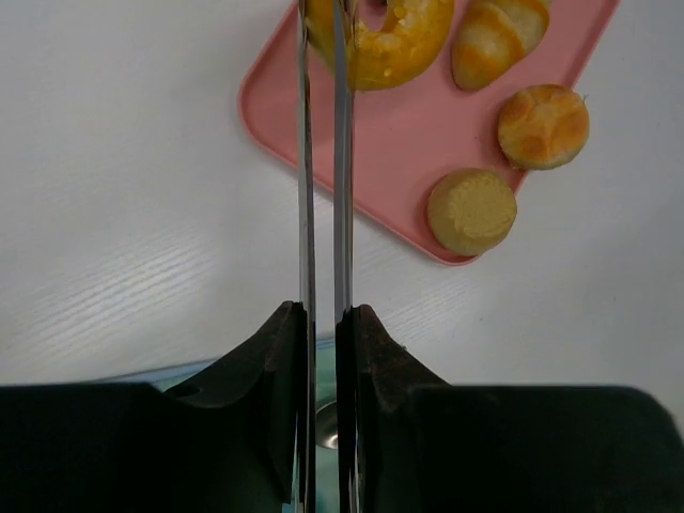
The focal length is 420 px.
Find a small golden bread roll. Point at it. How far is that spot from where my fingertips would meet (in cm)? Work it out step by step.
Where the fingertips would meet: pixel (328, 308), depth ≈ 14.9 cm
Small golden bread roll: pixel (499, 31), depth ≈ 29.9 cm
Forward = object depth - fingertip depth = 29.9 - 14.9 = 15.0 cm
Right of the fingertips ≈ 11.8 cm
Down from the fingertips ≈ -18.3 cm
Total distance = sqrt(forward^2 + right^2 + down^2) = sqrt(15.0^2 + 11.8^2 + (-18.3)^2) = 26.4 cm
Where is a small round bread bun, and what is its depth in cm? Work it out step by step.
Position in the image: (545, 118)
Edges: (498, 127), (589, 127)
Apparent span = 589 - 498 = 91 px
Physical span ≈ 6.5 cm
Distance = focal length * physical span / apparent span = 420 * 6.5 / 91 = 30.0 cm
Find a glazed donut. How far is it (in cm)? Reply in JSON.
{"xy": [390, 56], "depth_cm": 20.0}
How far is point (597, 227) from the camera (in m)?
0.372
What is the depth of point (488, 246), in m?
0.305
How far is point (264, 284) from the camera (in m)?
0.300
